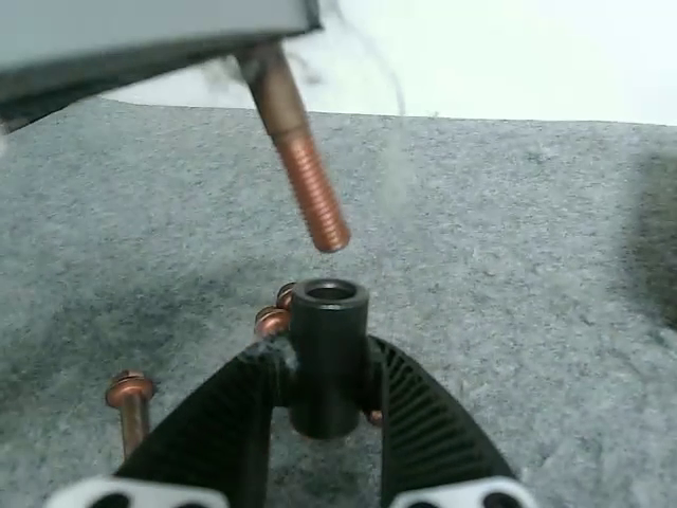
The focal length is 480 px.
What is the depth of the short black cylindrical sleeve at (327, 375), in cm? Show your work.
Actual size: about 3.8 cm
Edge pixels: (327, 438), (329, 279)
Size in pixels = sqrt((329 - 327)^2 + (438 - 279)^2) = 159 px
Depth = focal length * actual size / size in pixels = 480 * 3.8 / 159 = 11.5 cm
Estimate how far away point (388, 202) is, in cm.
34.4
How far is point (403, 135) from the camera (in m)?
0.44
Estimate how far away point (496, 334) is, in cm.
22.9
